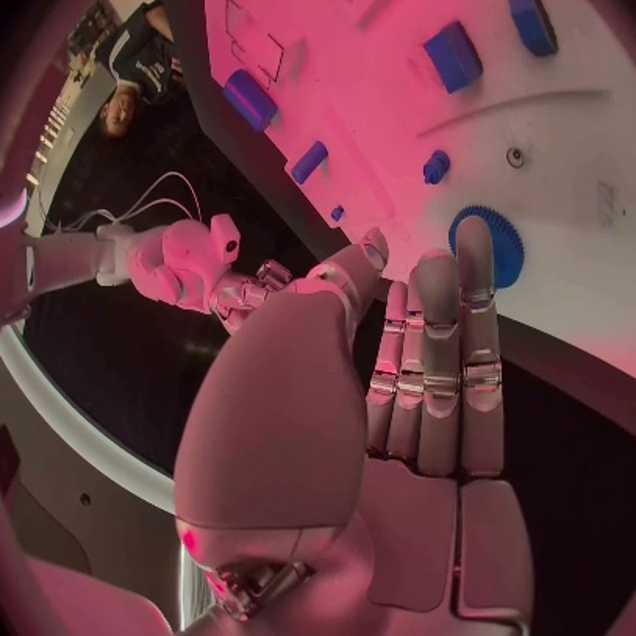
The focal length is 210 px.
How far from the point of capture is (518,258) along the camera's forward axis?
10.4cm

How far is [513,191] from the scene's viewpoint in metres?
0.087

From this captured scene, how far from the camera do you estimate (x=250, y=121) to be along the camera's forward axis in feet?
0.650

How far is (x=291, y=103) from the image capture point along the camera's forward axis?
183 millimetres

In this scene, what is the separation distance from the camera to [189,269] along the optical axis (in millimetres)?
287

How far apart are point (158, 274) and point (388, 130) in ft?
1.084

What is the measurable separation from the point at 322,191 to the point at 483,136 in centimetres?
22.0

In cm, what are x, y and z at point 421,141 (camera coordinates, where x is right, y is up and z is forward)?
(6.9, 10.1, 11.9)

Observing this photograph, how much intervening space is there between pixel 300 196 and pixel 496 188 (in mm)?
374

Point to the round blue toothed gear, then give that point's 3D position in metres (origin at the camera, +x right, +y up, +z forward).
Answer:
(507, 255), at (0.132, 0.039, 0.111)

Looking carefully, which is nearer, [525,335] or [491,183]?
[491,183]

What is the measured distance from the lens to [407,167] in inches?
5.85

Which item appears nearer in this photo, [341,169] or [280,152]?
[341,169]

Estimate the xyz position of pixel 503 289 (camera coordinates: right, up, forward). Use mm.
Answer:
(184, 26, 160)

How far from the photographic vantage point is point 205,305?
31.8 centimetres

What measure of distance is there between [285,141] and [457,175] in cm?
22.5

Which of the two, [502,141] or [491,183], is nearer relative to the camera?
[502,141]

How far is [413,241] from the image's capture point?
0.709 feet
